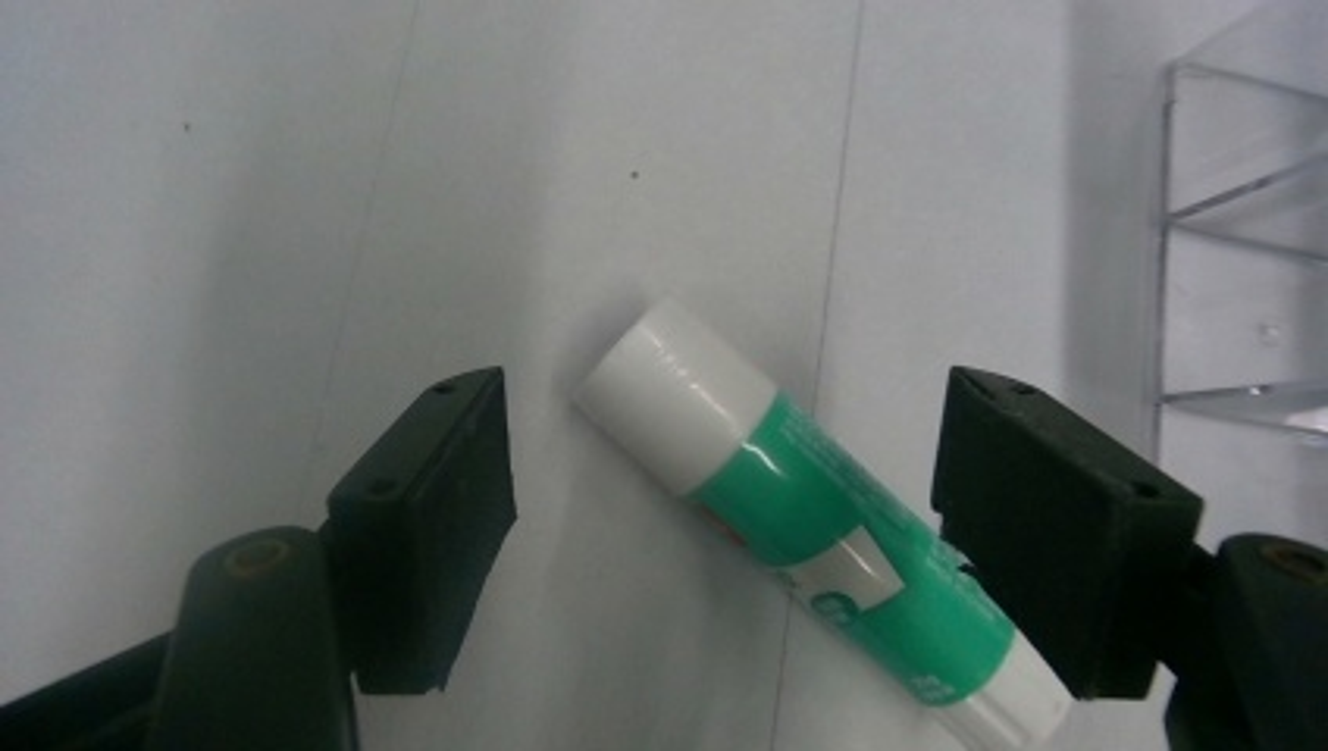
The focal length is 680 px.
Query: Report the depth value at the white cap at [674, 395].
Result: 109 mm.
Query: Would you mind estimating how wide the white cap at [674, 395] is?
Result: Probably around 25 mm.
